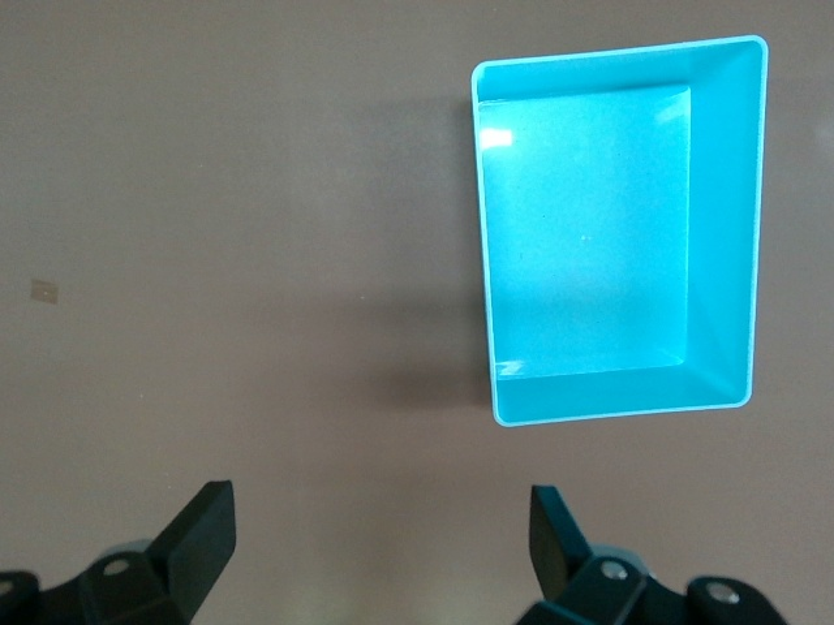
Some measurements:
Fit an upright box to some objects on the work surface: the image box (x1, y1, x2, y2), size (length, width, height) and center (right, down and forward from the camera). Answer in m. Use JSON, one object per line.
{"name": "blue plastic bin", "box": [472, 36, 768, 426], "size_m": [0.321, 0.230, 0.099], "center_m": [0.183, -0.067, 0.484]}

